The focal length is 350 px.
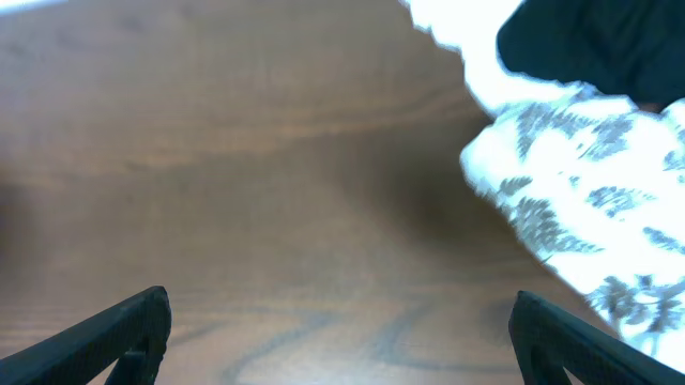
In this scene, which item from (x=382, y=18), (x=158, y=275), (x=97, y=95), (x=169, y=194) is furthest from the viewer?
(x=97, y=95)

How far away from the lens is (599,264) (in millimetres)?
258

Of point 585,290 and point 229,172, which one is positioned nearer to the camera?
point 585,290

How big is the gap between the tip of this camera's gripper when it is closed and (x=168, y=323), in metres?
0.048

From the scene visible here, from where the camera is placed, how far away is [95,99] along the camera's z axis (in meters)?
0.460

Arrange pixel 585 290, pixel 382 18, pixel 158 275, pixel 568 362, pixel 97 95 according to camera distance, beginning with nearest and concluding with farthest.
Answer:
pixel 568 362
pixel 585 290
pixel 158 275
pixel 382 18
pixel 97 95

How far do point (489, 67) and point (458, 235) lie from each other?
17.5 centimetres

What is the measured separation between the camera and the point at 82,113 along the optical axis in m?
0.456

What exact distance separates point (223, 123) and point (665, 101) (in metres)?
0.440

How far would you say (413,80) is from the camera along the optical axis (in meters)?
0.383

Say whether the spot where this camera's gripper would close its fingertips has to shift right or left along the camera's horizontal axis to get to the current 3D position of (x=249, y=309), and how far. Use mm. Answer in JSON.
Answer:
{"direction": "left", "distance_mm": 83}

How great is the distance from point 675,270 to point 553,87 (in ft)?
0.584

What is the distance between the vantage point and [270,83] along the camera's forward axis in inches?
16.44

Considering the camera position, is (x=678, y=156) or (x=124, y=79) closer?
(x=678, y=156)

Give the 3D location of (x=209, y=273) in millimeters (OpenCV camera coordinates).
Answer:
(-129, 82, 344)

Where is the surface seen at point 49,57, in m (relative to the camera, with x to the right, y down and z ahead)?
(-0.430, -0.199, 0.511)

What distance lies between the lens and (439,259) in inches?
12.18

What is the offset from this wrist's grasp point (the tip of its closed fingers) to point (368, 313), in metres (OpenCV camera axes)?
(0.026, 0.073, 0.208)

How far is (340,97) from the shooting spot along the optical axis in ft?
1.284

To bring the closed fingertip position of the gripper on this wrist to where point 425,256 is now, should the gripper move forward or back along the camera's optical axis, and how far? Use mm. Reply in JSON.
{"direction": "forward", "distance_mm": 218}

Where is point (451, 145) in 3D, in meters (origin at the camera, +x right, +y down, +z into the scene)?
(0.112, -0.045, 0.347)

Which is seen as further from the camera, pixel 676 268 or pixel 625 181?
pixel 625 181

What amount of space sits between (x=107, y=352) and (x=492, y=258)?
0.295 m

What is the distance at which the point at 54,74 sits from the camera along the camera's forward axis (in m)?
0.495

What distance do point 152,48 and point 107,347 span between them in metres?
0.513

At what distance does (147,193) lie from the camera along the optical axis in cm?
39.2

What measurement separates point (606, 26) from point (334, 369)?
0.379 m
